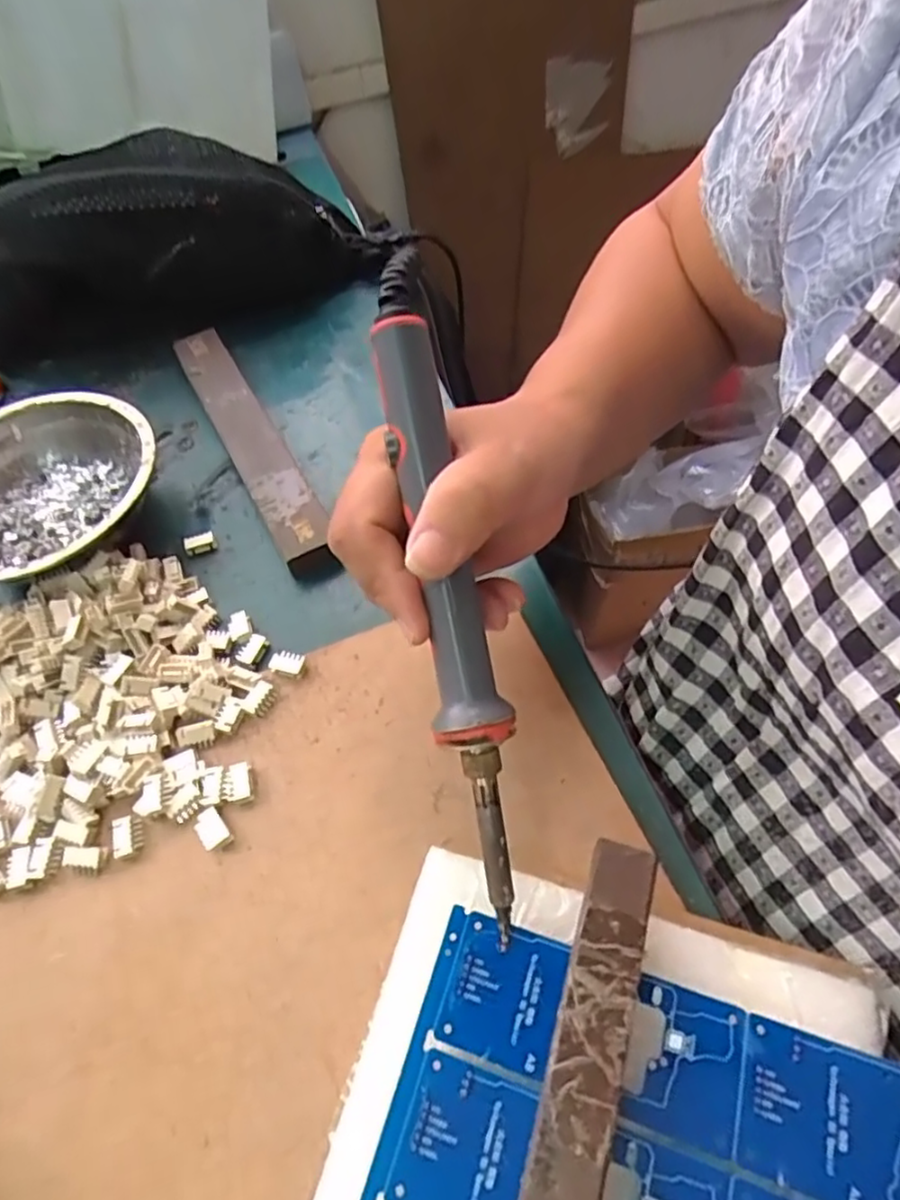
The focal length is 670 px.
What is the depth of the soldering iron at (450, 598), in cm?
21.8
